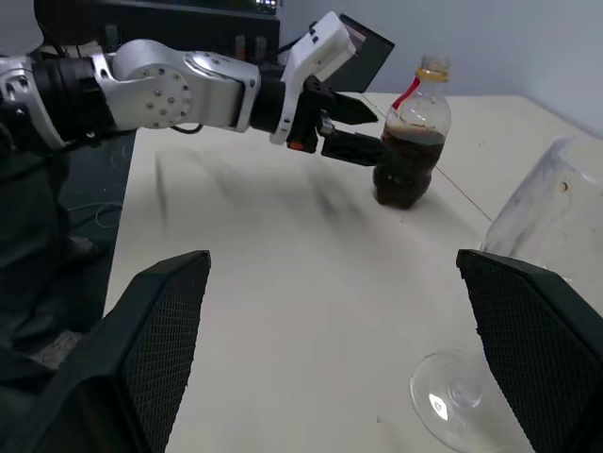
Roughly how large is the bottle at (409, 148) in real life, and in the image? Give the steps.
True size ~ 15.3 cm
Opposite edges: (392, 205), (438, 56)
Apparent size = sqrt((438 - 392)**2 + (205 - 56)**2) = 156 px
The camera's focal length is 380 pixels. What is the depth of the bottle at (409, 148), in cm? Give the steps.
Distance from the camera = focal length * true size / apparent size = 380 * 15.3 / 156 = 37.3 cm
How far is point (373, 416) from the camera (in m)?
0.234
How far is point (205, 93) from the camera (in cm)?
30.6
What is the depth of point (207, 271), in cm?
10.2
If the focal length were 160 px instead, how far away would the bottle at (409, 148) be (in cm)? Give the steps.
Distance from the camera = focal length * true size / apparent size = 160 * 15.3 / 156 = 15.7 cm
